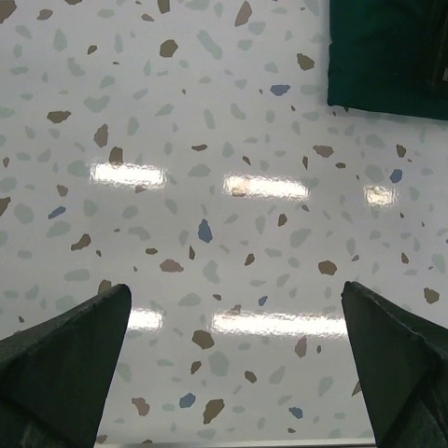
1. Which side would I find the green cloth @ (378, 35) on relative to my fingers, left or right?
right
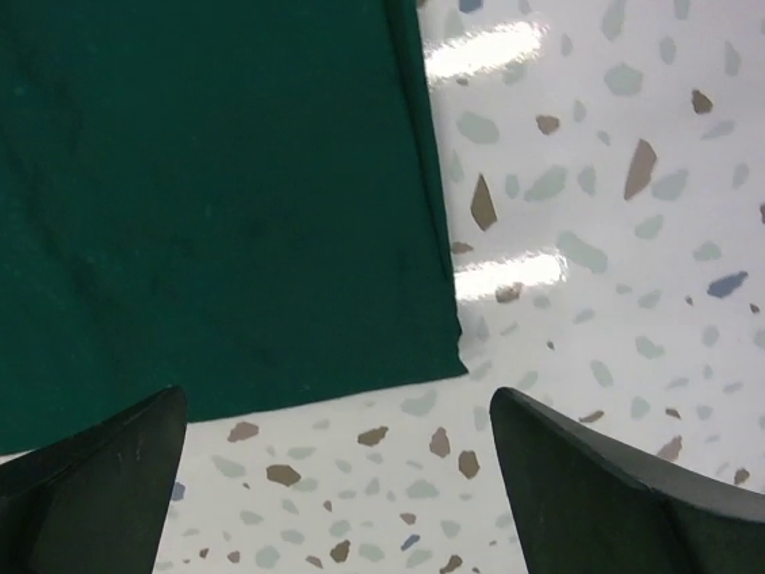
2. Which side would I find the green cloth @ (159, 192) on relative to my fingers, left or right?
left
